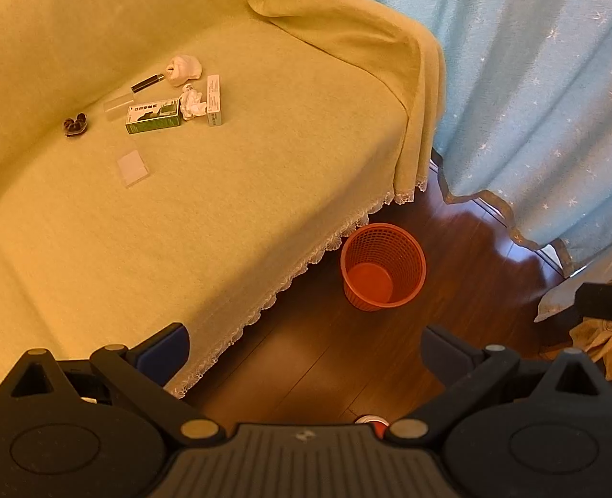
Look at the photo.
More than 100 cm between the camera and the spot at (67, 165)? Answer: Nope
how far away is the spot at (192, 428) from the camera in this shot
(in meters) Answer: 0.062
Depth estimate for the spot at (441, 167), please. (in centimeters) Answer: 106.7
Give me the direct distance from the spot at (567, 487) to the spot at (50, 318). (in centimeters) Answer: 71.2
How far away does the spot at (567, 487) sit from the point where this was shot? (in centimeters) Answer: 3.7
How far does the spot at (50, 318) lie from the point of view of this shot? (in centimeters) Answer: 52.9
